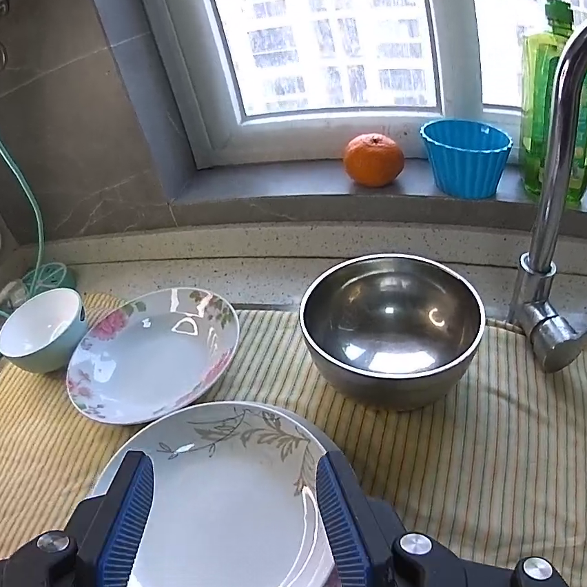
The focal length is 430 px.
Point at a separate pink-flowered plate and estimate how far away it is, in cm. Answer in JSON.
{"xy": [148, 359], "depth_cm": 43.7}
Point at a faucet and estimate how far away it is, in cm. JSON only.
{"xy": [558, 343], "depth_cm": 27.7}
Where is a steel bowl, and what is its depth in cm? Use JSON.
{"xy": [393, 328], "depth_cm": 34.6}
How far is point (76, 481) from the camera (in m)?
0.358
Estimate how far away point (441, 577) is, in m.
0.063
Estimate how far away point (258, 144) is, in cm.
57.4
